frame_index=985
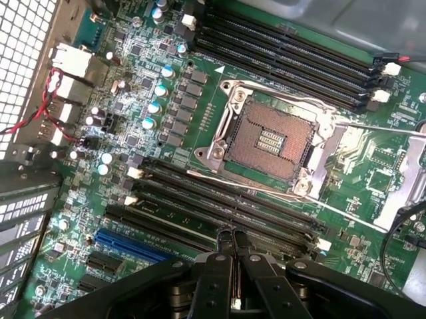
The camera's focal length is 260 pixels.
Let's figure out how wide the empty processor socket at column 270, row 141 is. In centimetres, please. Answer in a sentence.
For the empty processor socket at column 270, row 141, the width is 5.8 cm.

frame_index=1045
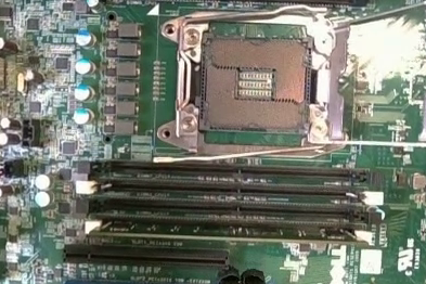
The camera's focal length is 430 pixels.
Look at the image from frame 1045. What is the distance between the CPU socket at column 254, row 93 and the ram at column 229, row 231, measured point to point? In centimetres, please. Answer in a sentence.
As the crow flies, the CPU socket at column 254, row 93 to the ram at column 229, row 231 is 7.5 cm.

